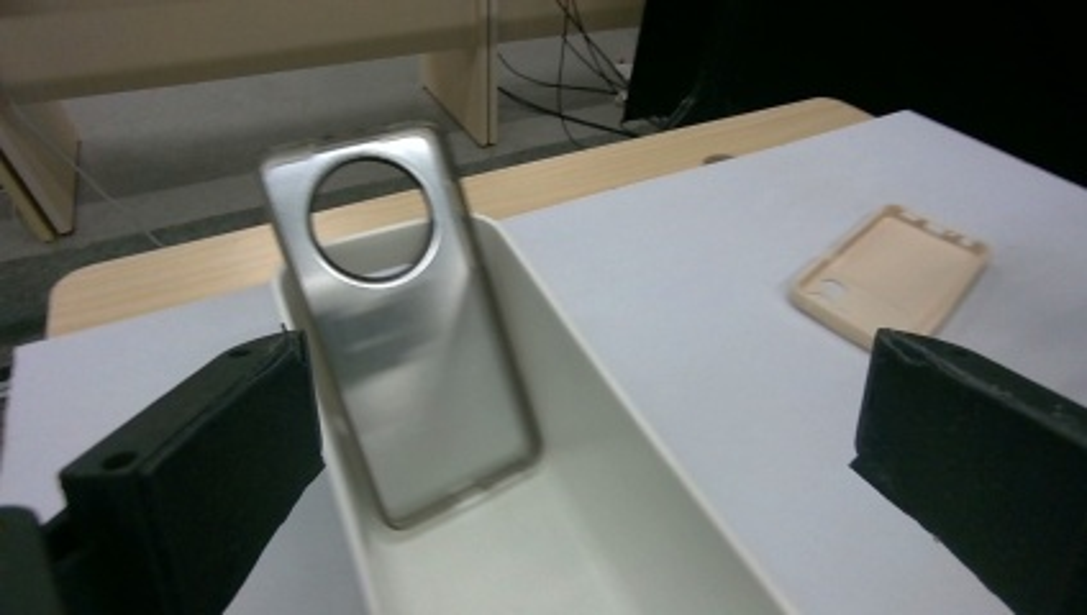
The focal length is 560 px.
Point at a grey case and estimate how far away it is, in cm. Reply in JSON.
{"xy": [414, 347], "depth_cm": 24.4}
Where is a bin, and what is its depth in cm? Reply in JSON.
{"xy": [565, 319], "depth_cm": 20.9}
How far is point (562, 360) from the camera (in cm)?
21.6
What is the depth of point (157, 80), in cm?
133.2
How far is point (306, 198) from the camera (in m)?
0.221
